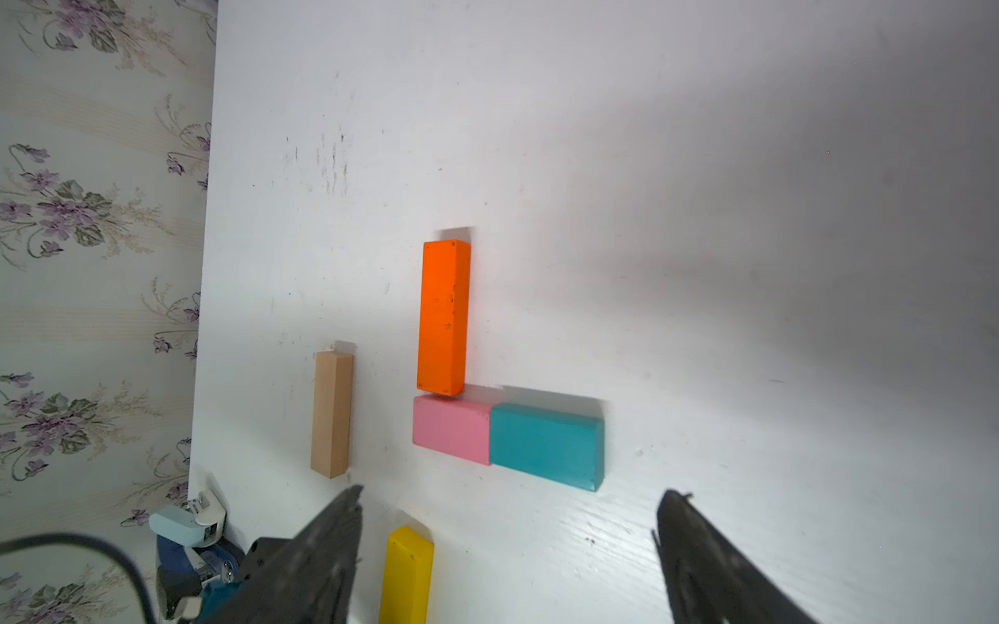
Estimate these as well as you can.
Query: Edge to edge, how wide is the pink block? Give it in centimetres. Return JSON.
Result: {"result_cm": 3.0}
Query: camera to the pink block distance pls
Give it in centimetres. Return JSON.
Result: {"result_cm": 19.9}
